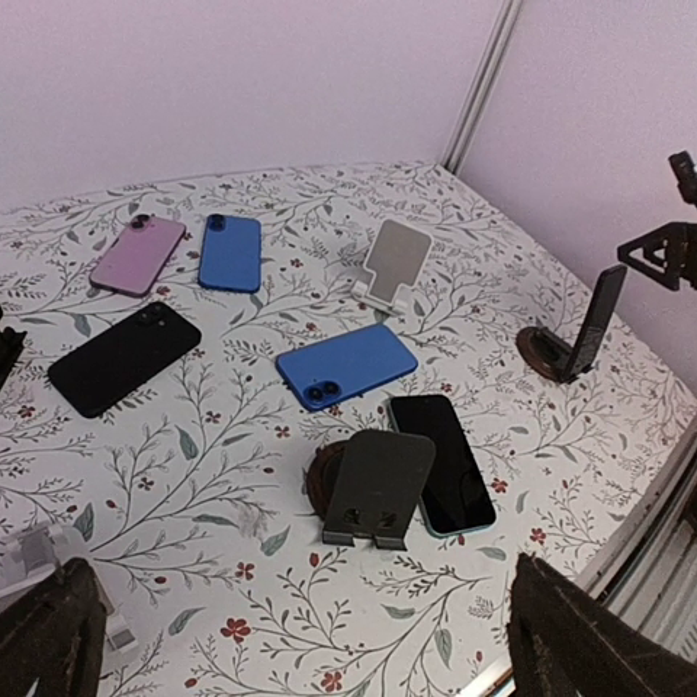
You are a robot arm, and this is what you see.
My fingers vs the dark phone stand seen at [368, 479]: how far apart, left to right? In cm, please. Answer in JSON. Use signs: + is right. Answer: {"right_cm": 4.6}
